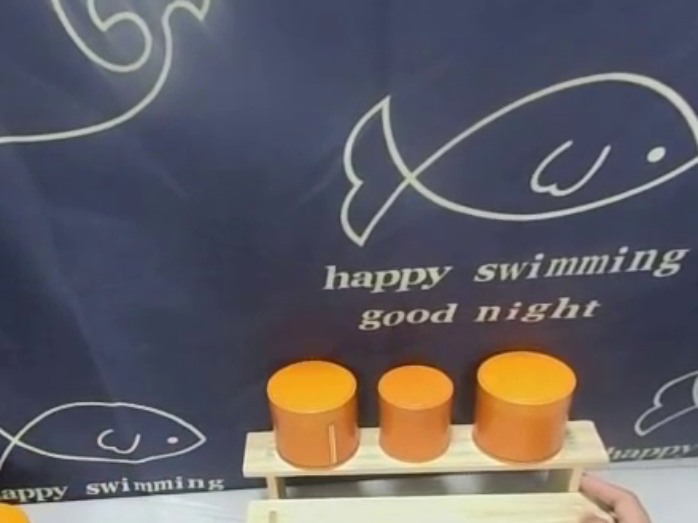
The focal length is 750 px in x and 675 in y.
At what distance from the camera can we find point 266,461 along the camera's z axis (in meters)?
0.62

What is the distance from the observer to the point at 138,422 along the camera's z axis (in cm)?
65.5

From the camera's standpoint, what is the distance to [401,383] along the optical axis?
0.60 metres

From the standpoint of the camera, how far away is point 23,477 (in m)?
0.70

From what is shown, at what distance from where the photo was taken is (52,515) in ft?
2.30

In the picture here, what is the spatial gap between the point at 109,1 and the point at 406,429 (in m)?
0.40

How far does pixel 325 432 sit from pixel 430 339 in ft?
0.40

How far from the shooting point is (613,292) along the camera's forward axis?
59.4 cm

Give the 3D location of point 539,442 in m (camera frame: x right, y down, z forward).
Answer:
(0.154, 0.163, 0.610)

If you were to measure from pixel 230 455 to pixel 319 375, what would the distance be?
15.6cm

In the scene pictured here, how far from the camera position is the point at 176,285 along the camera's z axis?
0.56 metres

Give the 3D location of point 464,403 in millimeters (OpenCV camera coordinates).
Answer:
(100, 138, 654)

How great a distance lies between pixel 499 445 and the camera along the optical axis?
611 mm

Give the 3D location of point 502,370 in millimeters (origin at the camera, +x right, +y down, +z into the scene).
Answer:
(121, 97, 603)

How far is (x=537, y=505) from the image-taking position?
0.62m
